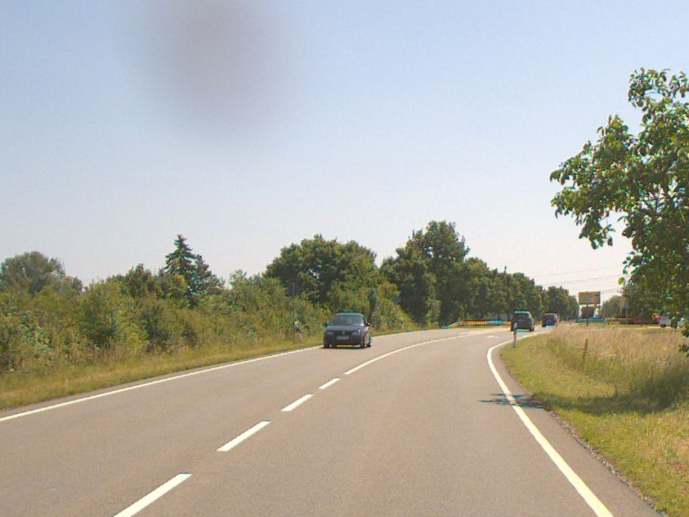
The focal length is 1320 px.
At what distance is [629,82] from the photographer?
2457cm

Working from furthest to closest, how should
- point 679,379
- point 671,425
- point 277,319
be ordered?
point 277,319, point 679,379, point 671,425

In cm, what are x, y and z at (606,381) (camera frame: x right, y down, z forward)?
(583, 260, 2903)

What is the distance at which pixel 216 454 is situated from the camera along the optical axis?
14155mm

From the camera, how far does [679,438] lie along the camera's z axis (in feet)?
54.0

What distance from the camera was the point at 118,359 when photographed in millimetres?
34594

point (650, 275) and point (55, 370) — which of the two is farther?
point (55, 370)

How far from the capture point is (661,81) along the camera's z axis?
2433 cm

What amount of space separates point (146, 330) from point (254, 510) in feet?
119

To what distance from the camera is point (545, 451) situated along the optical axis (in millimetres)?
14428

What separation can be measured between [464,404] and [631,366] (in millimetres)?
6765

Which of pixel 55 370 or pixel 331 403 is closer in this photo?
pixel 331 403

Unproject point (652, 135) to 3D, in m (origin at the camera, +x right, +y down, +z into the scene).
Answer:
(5.53, -2.11, 23.43)

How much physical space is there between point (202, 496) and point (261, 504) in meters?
0.76

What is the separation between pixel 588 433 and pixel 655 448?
3.62ft

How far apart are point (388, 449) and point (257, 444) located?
5.15 ft

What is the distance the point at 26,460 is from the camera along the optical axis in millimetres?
13464

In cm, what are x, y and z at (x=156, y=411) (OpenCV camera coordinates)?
(-279, 219, 1993)

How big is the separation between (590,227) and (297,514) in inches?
588

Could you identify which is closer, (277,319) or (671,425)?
(671,425)

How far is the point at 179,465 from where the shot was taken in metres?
13.0

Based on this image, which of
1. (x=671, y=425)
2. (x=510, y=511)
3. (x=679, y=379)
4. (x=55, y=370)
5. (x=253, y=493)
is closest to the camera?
(x=510, y=511)

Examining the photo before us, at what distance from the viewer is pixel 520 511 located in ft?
33.2
